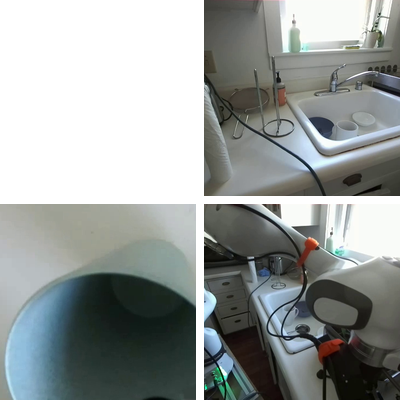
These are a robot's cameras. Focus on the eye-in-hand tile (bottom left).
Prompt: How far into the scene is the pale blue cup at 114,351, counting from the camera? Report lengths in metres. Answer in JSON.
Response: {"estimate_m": 0.240}

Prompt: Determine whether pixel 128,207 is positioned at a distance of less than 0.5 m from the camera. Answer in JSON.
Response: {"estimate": true}

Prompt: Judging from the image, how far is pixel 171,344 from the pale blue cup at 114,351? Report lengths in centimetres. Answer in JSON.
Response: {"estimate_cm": 3.5}

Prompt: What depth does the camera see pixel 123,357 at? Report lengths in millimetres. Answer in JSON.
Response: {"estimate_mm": 238}

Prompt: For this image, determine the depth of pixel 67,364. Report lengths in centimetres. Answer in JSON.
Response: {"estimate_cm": 20.4}

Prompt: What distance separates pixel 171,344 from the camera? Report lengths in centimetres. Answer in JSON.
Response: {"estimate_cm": 24.8}

